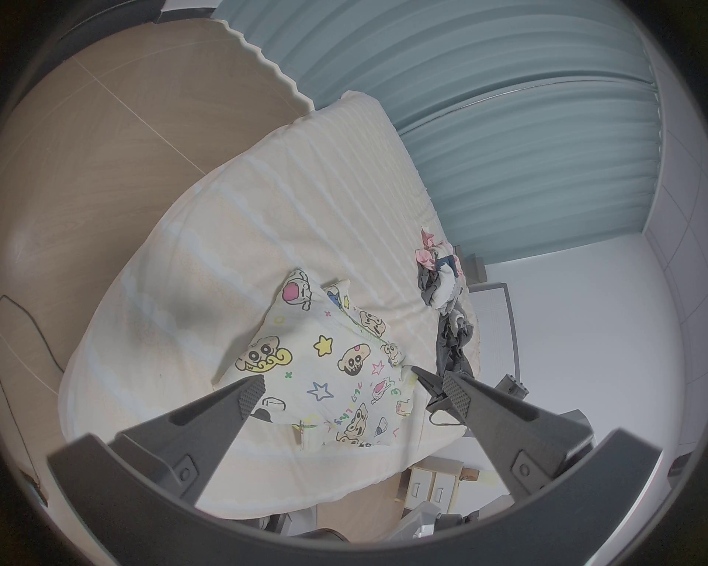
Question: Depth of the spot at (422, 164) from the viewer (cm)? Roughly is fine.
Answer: About 124 centimeters.

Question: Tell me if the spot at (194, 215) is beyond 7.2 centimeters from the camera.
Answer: yes

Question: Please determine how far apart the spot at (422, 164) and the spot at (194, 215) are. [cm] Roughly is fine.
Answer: 152 centimeters

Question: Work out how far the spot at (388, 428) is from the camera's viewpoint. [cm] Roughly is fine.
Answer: The spot at (388, 428) sits about 26 centimeters away.

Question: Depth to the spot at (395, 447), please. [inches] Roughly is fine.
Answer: Close to 14 inches.

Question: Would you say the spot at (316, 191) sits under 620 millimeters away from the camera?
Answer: yes

